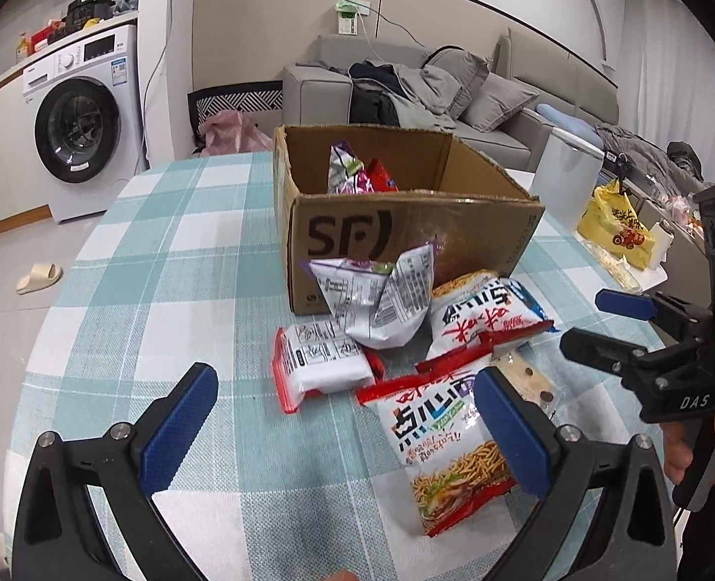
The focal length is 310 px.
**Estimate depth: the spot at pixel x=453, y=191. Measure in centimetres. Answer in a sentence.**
The range from the camera to the spot at pixel x=453, y=191 is 33.1 centimetres.

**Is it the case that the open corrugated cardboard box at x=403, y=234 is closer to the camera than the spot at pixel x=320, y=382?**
no

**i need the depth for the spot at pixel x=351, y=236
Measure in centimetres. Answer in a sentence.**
The depth of the spot at pixel x=351, y=236 is 19.2 centimetres.

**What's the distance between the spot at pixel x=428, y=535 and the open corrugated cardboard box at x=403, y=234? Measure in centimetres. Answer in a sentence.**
The real-world distance between the spot at pixel x=428, y=535 and the open corrugated cardboard box at x=403, y=234 is approximately 18.8 centimetres.

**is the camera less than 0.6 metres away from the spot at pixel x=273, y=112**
no

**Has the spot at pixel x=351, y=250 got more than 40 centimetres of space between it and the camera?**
no

